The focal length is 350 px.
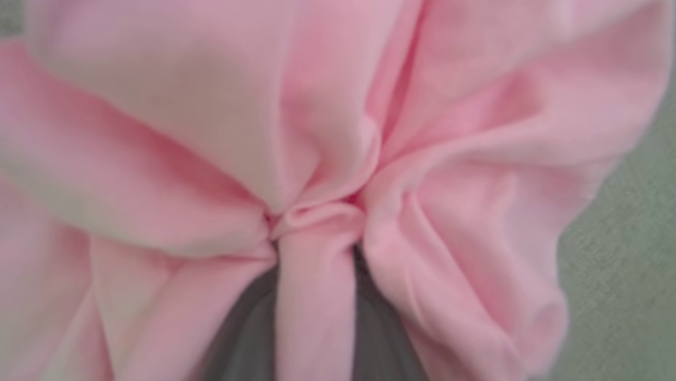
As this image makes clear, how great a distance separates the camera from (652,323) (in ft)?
0.465

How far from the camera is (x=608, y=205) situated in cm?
13.6

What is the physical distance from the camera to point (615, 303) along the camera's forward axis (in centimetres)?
13.6

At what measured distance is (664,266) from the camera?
14.4cm

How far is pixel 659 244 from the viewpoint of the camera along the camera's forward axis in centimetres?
14.3

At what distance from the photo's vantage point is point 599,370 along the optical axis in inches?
5.26

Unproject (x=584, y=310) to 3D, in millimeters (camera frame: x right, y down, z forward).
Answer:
(87, 43, 131)

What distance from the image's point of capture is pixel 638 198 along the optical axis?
0.140 m

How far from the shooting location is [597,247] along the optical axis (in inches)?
5.26

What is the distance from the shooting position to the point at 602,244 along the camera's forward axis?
13.4 cm
